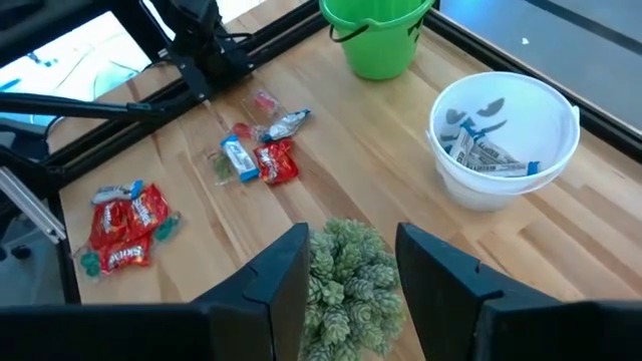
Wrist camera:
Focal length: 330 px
- What is the fingertip distance to the red wrapper at (277, 165) (cm)? Just the number.
= 40.5
